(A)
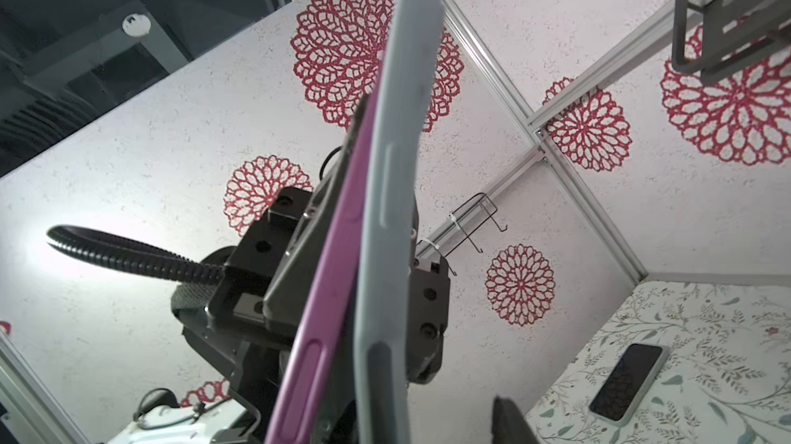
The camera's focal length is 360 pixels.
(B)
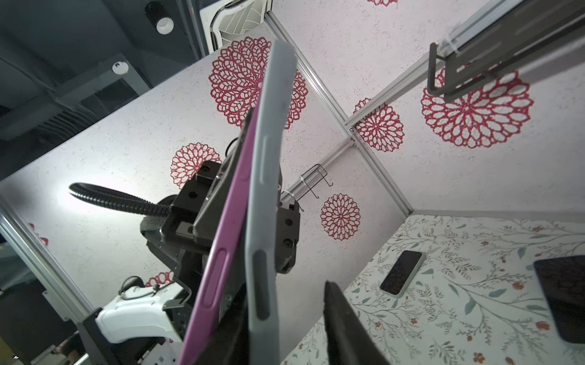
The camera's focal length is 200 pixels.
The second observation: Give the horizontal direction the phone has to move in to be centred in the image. left
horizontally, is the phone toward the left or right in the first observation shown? right
